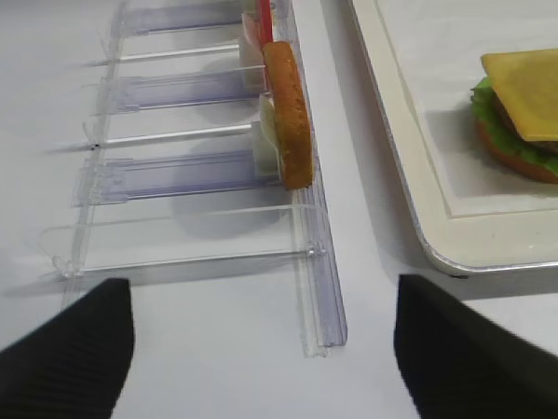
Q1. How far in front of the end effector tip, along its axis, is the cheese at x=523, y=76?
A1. The cheese at x=523, y=76 is 22.6 cm ahead.

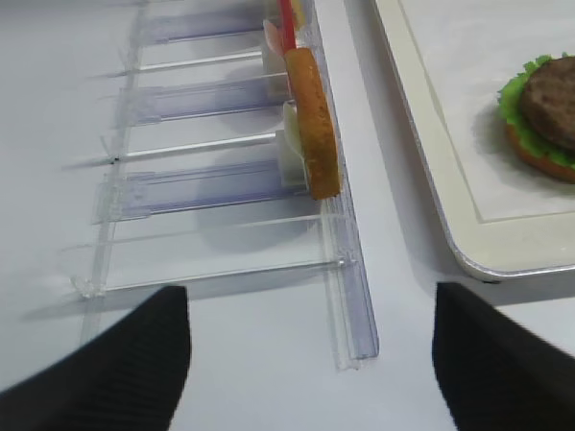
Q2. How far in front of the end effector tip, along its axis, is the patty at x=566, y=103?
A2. The patty at x=566, y=103 is 21.8 cm ahead.

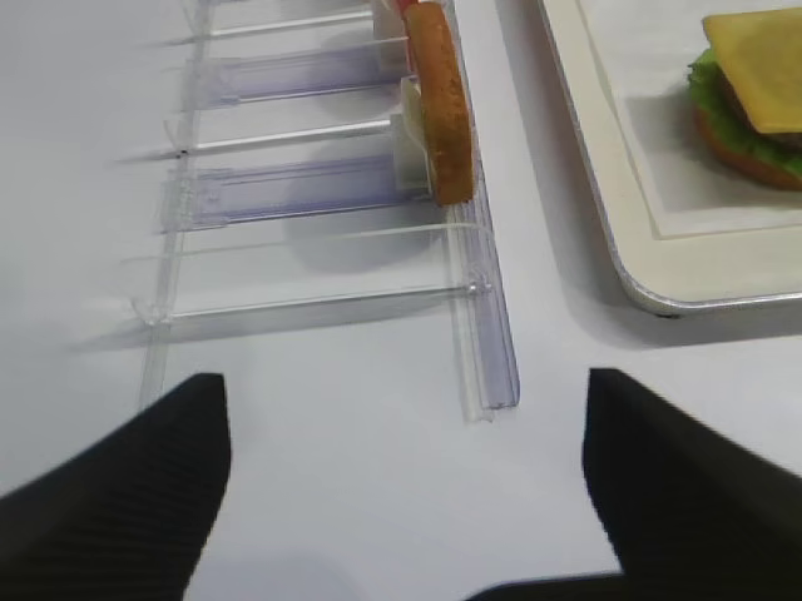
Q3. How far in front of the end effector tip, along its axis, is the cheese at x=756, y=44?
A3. The cheese at x=756, y=44 is 23.4 cm ahead.

